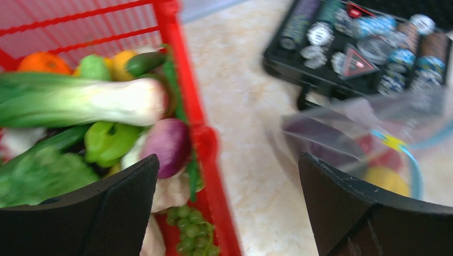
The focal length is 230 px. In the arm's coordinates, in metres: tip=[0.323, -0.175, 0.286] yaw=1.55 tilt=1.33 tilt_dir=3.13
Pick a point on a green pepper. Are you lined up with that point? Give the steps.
Green pepper: pixel (106, 142)
Spot straight below the gripper: (235, 209)
Offset right in the image ~ -0.156 m
Offset up in the image ~ 0.060 m
Image right, in the arm's axes = (cos(yaw), sin(yaw)) = (cos(1.55), sin(1.55)) = (0.021, 1.000)
Image up, in the arm's axes = (-sin(yaw), cos(yaw)) = (-1.000, 0.021)
Move = offset right * image right + offset up * image up = -0.156 * (0.021, 1.000) + 0.060 * (-1.000, 0.021) = (-0.063, -0.155) m
Target = tip + move = (0.323, -0.175) + (-0.063, -0.155) = (0.260, -0.330) m
Distance to move = sqrt((-0.063)**2 + (-0.155)**2) = 0.167 m
Lined up (within 0.02 m)? 0.167 >= 0.02, so no
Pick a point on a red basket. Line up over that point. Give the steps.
Red basket: pixel (200, 138)
Spot straight below the gripper: (235, 209)
Offset right in the image ~ -0.024 m
Offset up in the image ~ 0.025 m
Image right, in the arm's axes = (cos(yaw), sin(yaw)) = (cos(1.55), sin(1.55)) = (0.021, 1.000)
Image up, in the arm's axes = (-sin(yaw), cos(yaw)) = (-1.000, 0.021)
Move = offset right * image right + offset up * image up = -0.024 * (0.021, 1.000) + 0.025 * (-1.000, 0.021) = (-0.026, -0.023) m
Target = tip + move = (0.323, -0.175) + (-0.026, -0.023) = (0.297, -0.198) m
Distance to move = sqrt((-0.026)**2 + (-0.023)**2) = 0.035 m
Lined up already (within 0.02 m)? 0.035 >= 0.02, so no
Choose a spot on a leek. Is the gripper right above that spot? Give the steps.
Leek: pixel (90, 101)
Spot straight below the gripper: (235, 209)
Offset right in the image ~ -0.166 m
Offset up in the image ~ 0.098 m
Image right, in the arm's axes = (cos(yaw), sin(yaw)) = (cos(1.55), sin(1.55)) = (0.021, 1.000)
Image up, in the arm's axes = (-sin(yaw), cos(yaw)) = (-1.000, 0.021)
Move = offset right * image right + offset up * image up = -0.166 * (0.021, 1.000) + 0.098 * (-1.000, 0.021) = (-0.101, -0.164) m
Target = tip + move = (0.323, -0.175) + (-0.101, -0.164) = (0.222, -0.339) m
Distance to move = sqrt((-0.101)**2 + (-0.164)**2) = 0.193 m
Lined up (within 0.02 m)? 0.193 >= 0.02, so no
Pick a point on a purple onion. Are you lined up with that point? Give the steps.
Purple onion: pixel (168, 146)
Spot straight below the gripper: (235, 209)
Offset right in the image ~ -0.072 m
Offset up in the image ~ 0.046 m
Image right, in the arm's axes = (cos(yaw), sin(yaw)) = (cos(1.55), sin(1.55)) = (0.021, 1.000)
Image up, in the arm's axes = (-sin(yaw), cos(yaw)) = (-1.000, 0.021)
Move = offset right * image right + offset up * image up = -0.072 * (0.021, 1.000) + 0.046 * (-1.000, 0.021) = (-0.048, -0.071) m
Target = tip + move = (0.323, -0.175) + (-0.048, -0.071) = (0.275, -0.246) m
Distance to move = sqrt((-0.048)**2 + (-0.071)**2) = 0.086 m
Lined up (within 0.02 m)? 0.086 >= 0.02, so no
